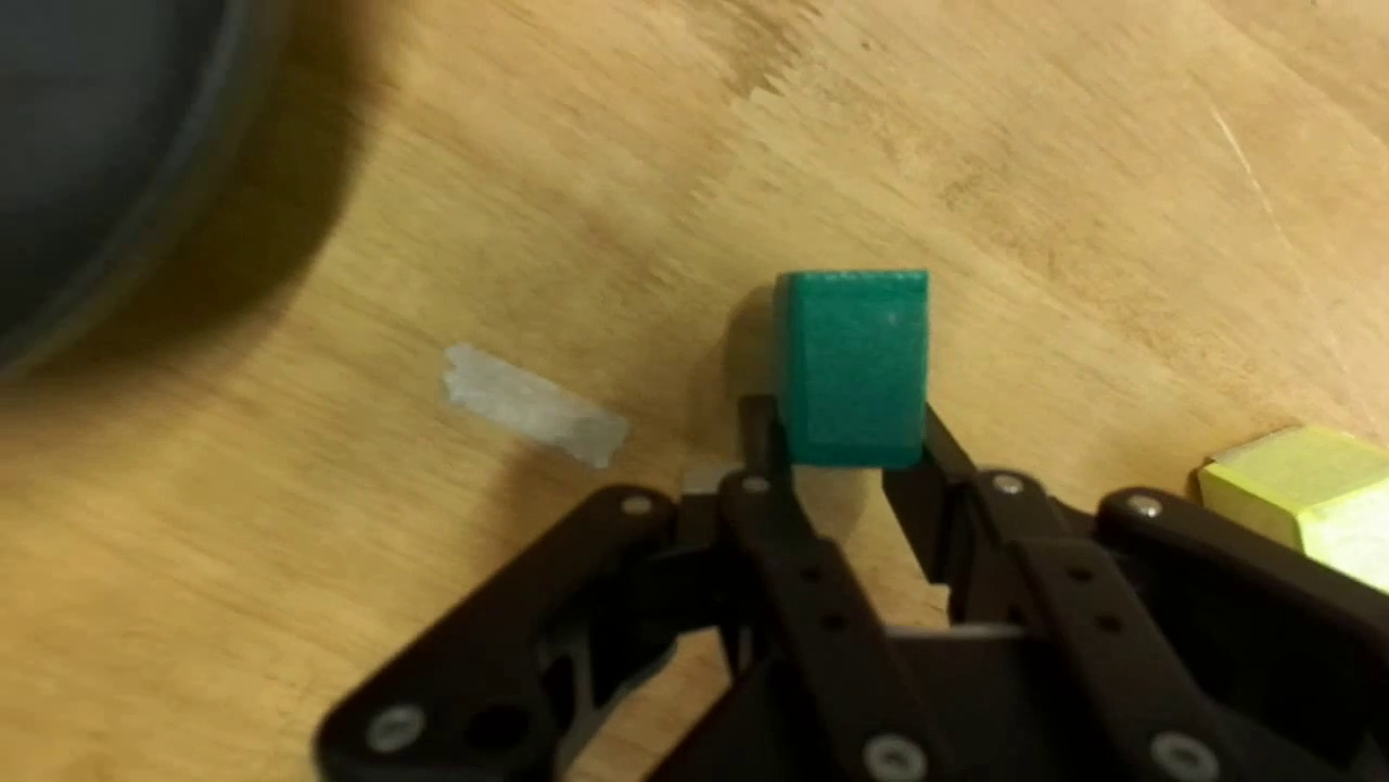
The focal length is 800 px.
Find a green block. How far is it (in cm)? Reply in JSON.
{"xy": [851, 313], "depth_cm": 13.6}
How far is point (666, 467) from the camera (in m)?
0.176
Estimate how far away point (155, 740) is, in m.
0.166
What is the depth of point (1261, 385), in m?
0.197
